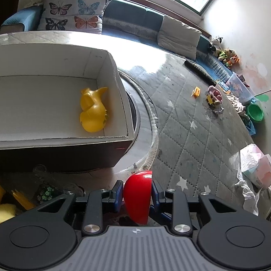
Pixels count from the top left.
I need to know: is the spot at pixel (108,145) nearer the camera than the yellow toy duck @ (93,110) is? Yes or no? Answer: yes
What's the camera's distance to the green bowl @ (255,111)? Answer: approx. 1.50m
does the spot at pixel (178,47) sit closer to the lens than the spot at pixel (217,159) does
Yes or no? Answer: no
What is the Euclidean distance between the yellow toy duck @ (93,110) and the spot at pixel (78,64)? Answer: approx. 0.12m
How far apart are the quilted grey mat @ (194,133) and the green bowl @ (255,111) in real space, point to point? Answer: approx. 1.83m
Is it the spot at pixel (261,83) or the quilted grey mat @ (194,133) that's farther from the camera? Answer: the spot at pixel (261,83)
How far is the spot at pixel (250,162) from me, looking through this camera? Answer: approx. 0.31m
